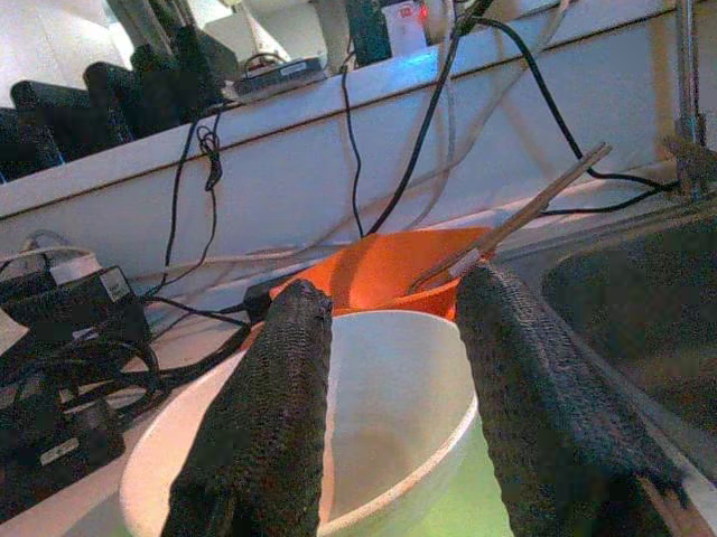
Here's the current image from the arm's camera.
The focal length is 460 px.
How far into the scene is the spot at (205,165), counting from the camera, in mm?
I'd estimate 537 millimeters.
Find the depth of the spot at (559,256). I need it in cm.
Approximately 47.0 centimeters.
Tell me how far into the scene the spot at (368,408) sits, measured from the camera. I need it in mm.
Looks like 257 millimeters.
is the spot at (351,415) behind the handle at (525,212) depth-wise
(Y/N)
N.
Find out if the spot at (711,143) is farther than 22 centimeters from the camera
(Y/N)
Y.
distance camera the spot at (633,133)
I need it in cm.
52.3 centimeters from the camera.
